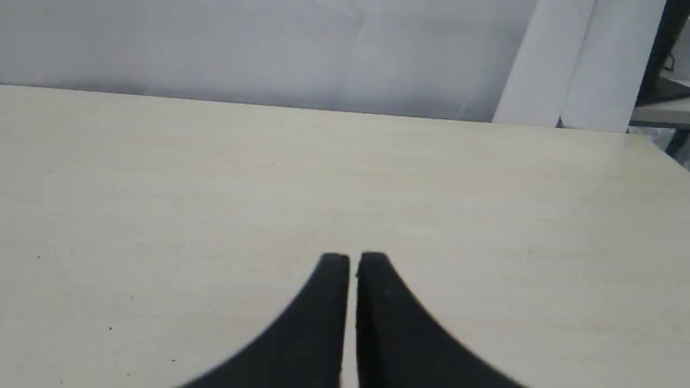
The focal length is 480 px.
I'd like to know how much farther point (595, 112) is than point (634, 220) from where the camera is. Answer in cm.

Point (595, 112) is 22.2 cm farther back.

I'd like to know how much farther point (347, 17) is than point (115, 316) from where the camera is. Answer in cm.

Point (347, 17) is 34.2 cm farther back.

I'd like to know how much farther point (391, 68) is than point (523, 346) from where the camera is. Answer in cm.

Point (391, 68) is 36.7 cm farther back.

